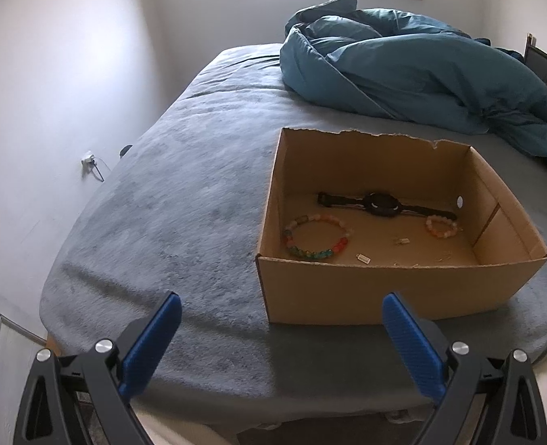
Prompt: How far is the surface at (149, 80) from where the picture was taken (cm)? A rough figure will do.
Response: 147 cm

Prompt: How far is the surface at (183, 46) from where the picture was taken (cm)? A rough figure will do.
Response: 161 cm

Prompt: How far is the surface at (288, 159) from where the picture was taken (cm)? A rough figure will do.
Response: 35 cm

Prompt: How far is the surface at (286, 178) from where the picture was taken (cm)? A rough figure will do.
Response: 37 cm

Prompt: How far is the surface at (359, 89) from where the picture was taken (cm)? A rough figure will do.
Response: 56 cm

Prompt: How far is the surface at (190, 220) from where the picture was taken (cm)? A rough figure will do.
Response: 35 cm

